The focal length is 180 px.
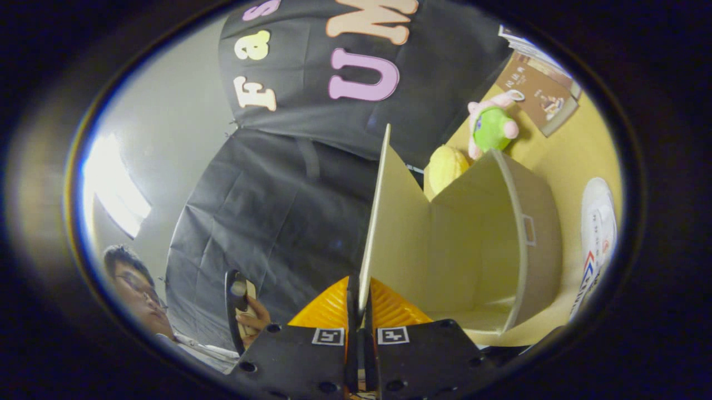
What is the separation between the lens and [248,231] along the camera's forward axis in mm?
727

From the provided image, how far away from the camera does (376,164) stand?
987 mm

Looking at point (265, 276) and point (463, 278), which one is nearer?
point (463, 278)

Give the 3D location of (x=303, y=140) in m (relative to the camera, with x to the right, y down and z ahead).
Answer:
(-0.343, -0.465, 1.001)

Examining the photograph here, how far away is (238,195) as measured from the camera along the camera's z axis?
0.791m

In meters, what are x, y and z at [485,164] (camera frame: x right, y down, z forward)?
(0.190, -0.075, 0.223)

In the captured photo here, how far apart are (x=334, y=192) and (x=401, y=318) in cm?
82.0

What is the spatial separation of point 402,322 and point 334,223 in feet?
2.434

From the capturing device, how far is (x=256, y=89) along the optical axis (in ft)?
2.191

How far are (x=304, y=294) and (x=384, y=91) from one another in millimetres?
1035

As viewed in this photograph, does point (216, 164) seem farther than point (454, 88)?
Yes

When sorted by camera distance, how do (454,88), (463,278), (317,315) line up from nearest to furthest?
(317,315) → (463,278) → (454,88)

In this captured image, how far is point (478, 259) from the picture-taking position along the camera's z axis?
0.300 meters

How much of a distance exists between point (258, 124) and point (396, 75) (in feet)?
2.977

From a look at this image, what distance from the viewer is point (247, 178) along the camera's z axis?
84.1cm

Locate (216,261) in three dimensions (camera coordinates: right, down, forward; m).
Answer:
(-0.695, 0.300, 0.634)

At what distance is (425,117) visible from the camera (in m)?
0.696

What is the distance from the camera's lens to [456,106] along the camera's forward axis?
58.4 cm

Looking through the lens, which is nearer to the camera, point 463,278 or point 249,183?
point 463,278

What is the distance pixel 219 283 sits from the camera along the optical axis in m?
0.593

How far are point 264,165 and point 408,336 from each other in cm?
105.2

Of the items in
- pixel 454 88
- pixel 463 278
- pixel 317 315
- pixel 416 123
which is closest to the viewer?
pixel 317 315

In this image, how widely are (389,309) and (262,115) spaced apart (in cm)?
121.9
